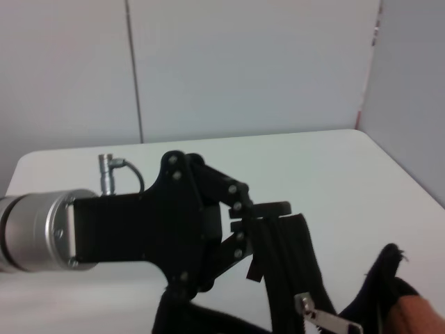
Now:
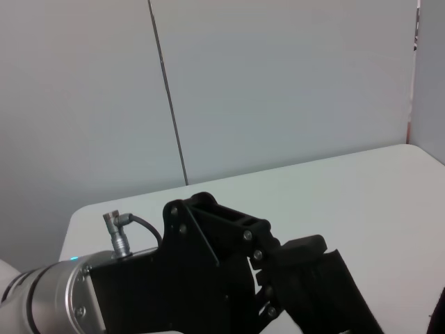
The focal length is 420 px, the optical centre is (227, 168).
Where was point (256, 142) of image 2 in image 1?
[216, 110]
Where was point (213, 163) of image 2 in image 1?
[171, 125]
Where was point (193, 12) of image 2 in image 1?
out of view
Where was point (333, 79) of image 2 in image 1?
[296, 59]
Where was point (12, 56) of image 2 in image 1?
out of view
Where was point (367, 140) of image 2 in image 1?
[319, 122]
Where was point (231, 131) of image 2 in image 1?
[193, 95]
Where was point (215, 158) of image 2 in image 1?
[173, 120]
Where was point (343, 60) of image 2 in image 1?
[309, 41]
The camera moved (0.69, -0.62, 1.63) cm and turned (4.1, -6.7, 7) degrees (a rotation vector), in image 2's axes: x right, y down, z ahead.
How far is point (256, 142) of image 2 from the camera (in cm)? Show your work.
Match in image 1: (216, 110)
Lens distortion: small
Corrected for the turn = (216, 110) rotated by (-4.1, 6.7, -7) degrees = (260, 139)
Parallax in x = 260 - 256 = 4 px, too small to triangulate
Depth ≈ 68.9 cm
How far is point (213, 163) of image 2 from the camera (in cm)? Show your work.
Match in image 1: (171, 125)
Lens distortion: small
Corrected for the turn = (171, 125) rotated by (-4.1, 6.7, -7) degrees = (218, 159)
Parallax in x = 218 - 213 = 5 px, too small to triangulate
Depth ≈ 69.3 cm
